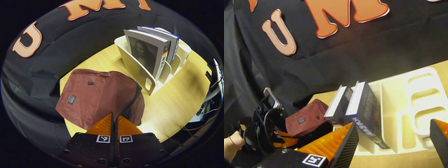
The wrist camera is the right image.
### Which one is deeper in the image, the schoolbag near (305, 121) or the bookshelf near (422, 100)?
schoolbag

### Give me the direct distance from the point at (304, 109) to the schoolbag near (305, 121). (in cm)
8.3

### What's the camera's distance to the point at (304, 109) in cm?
72.7

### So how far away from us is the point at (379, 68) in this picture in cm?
71.0

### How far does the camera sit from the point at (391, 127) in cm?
47.8

